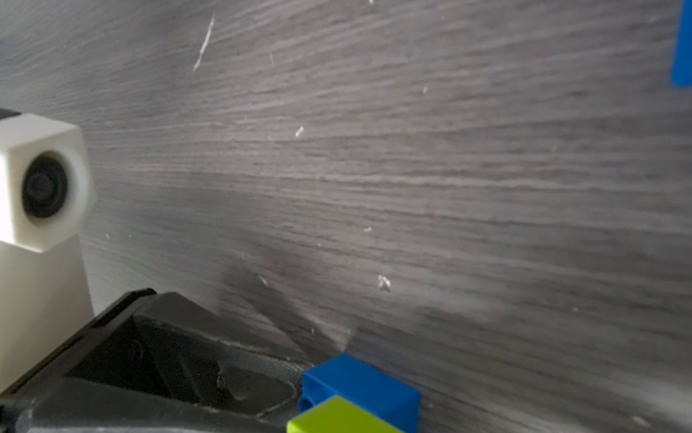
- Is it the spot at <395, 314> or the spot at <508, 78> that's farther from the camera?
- The spot at <395, 314>
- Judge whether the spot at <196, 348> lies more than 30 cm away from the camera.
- Nope
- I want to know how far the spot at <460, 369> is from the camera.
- 12.8 cm
